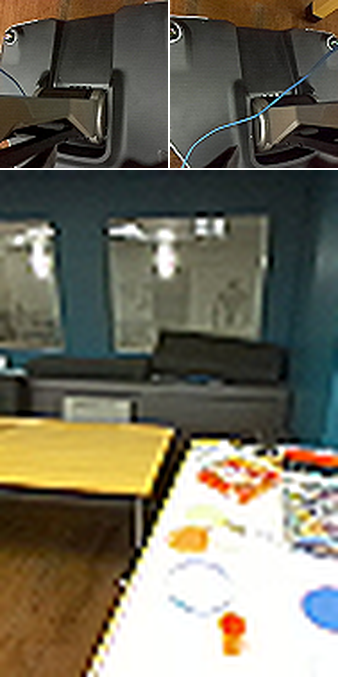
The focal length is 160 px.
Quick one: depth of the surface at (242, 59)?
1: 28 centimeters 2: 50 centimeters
2
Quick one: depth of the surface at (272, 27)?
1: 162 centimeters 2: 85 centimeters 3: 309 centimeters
2
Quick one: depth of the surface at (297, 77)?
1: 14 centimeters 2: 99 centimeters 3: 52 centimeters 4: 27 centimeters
3
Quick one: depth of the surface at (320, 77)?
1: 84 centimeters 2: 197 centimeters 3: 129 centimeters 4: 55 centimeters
4
